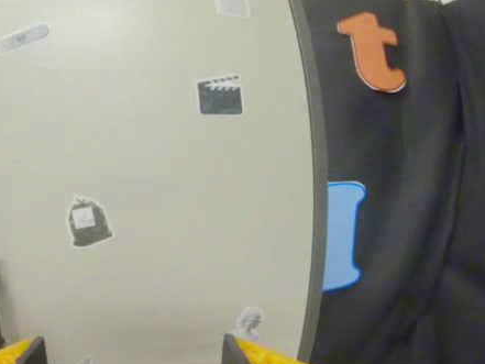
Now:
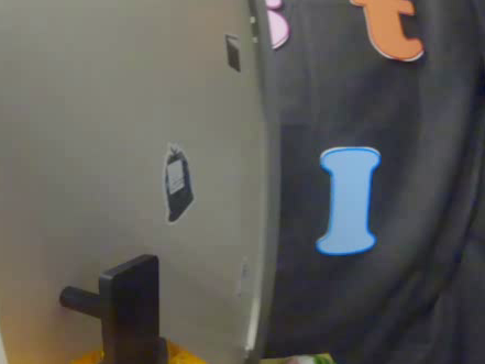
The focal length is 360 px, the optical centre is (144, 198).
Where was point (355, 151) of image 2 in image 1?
[343, 185]
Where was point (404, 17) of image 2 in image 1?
[388, 47]
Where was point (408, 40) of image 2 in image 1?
[392, 70]
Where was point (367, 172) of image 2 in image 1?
[354, 206]
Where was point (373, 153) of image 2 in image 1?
[359, 187]
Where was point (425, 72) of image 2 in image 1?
[406, 103]
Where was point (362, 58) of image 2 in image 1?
[347, 90]
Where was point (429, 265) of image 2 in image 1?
[411, 293]
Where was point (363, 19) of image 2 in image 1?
[350, 49]
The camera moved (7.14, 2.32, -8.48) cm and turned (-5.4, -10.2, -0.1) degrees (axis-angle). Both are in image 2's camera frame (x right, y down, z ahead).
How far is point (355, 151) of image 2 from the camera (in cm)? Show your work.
Match in image 1: (343, 185)
Lens distortion: too large to triangulate
Depth by eye ≈ 67.3 cm
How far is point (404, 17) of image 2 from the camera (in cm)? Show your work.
Match in image 1: (388, 47)
Lens distortion: too large to triangulate
Depth by eye ≈ 55.7 cm
